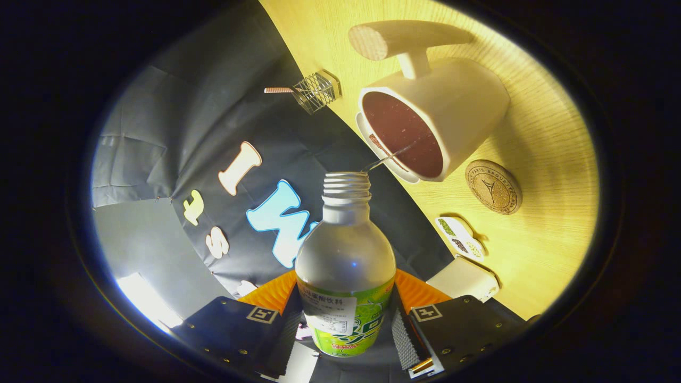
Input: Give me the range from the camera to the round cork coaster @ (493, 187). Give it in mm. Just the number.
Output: 182
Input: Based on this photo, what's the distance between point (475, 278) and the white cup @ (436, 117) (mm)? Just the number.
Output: 474
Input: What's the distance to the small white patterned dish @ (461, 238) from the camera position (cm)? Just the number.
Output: 36.1
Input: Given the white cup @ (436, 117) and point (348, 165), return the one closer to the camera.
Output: white cup @ (436, 117)
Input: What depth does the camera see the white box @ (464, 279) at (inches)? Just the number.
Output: 13.2
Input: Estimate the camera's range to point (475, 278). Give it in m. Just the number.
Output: 0.311
